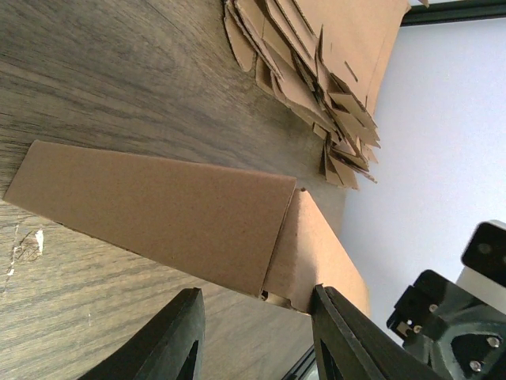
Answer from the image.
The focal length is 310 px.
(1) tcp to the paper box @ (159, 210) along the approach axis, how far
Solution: For the fingertips to be even with the paper box @ (159, 210), the arm must advance 1.3 cm.
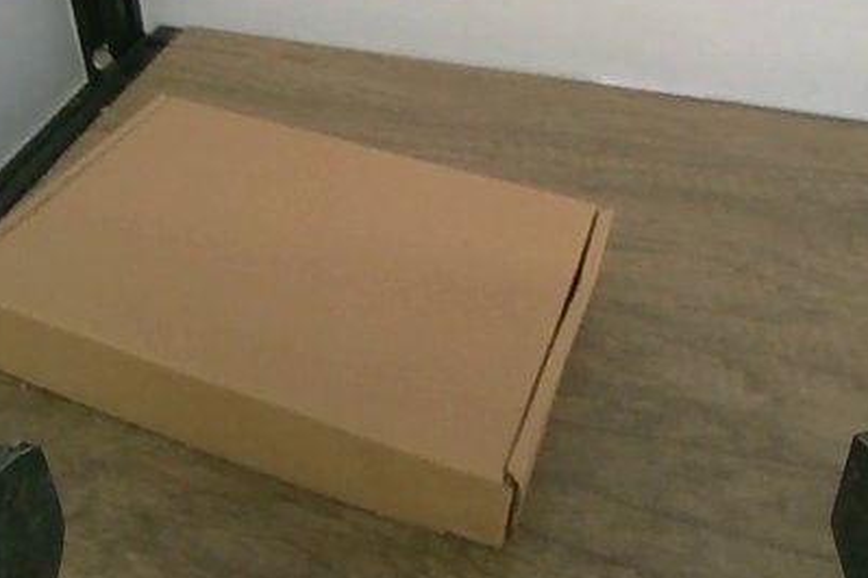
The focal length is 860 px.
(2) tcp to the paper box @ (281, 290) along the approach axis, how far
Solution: For the fingertips to be even with the paper box @ (281, 290), the arm must advance 17.3 cm.
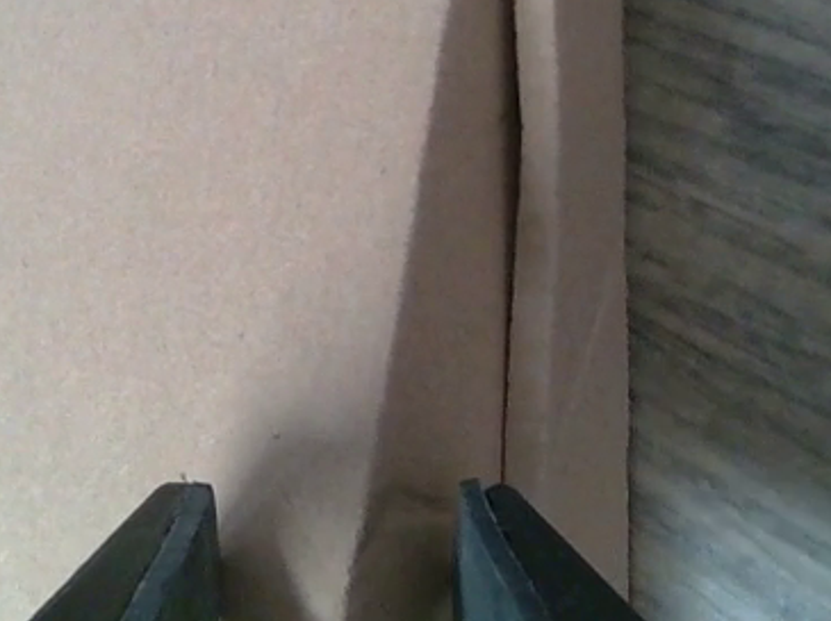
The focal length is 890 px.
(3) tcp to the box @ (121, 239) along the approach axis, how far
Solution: For the fingertips to be even with the box @ (121, 239), the arm must advance 4.1 cm.
